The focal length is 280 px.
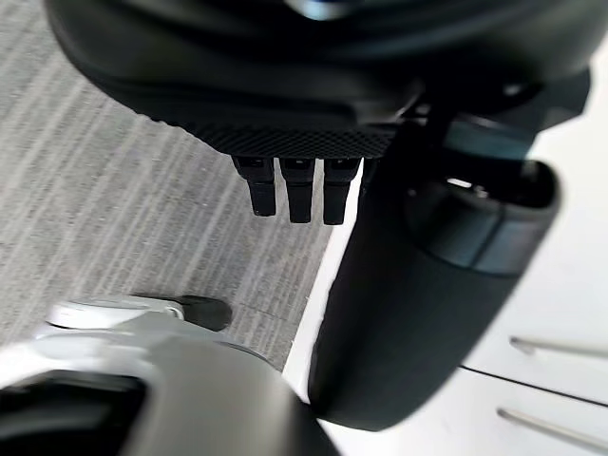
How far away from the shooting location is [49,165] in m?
0.505

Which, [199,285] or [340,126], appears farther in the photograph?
[199,285]

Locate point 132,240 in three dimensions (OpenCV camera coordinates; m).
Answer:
(-0.357, -0.001, 0.549)

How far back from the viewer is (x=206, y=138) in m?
0.076

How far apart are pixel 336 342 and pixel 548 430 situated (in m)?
0.276

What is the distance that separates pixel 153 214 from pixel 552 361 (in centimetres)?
64.0

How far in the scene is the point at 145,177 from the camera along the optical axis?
22.41 inches

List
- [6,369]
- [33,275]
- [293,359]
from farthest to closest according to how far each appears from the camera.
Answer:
[293,359]
[33,275]
[6,369]

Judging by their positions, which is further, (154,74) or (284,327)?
(284,327)

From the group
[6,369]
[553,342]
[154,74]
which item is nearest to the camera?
[154,74]

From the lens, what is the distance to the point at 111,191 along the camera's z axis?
54.1cm

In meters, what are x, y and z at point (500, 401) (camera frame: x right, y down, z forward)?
(0.169, 0.148, 0.263)

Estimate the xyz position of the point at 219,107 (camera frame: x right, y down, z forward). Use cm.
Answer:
(-1.8, -2.4, 5.2)

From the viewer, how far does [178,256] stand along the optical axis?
1.897 ft

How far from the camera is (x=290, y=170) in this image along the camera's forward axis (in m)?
0.128

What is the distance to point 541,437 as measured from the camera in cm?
22.7

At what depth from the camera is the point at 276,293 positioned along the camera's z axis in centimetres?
65.7

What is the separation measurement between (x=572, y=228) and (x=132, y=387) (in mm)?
354

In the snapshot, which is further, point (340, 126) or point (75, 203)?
point (75, 203)

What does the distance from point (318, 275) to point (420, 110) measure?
0.660m

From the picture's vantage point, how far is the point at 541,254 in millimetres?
282

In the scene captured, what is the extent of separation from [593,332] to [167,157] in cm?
69.0

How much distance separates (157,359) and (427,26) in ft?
0.315
